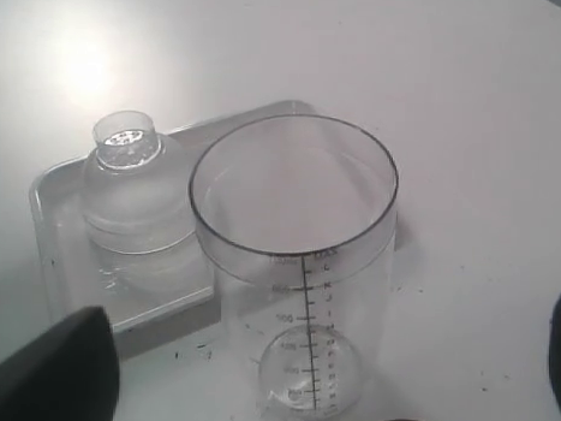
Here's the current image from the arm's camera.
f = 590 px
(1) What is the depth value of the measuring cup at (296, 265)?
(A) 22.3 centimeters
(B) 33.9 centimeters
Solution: A
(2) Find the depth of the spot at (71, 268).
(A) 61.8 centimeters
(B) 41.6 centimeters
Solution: B
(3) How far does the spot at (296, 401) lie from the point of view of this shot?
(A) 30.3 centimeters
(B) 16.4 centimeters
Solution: A
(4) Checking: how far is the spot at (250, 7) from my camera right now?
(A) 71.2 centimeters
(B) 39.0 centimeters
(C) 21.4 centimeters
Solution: A
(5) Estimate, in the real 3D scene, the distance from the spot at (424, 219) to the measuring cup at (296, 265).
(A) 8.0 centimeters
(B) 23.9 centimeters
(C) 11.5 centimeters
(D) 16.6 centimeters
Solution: B
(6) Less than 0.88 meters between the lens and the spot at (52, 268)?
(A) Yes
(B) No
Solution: A
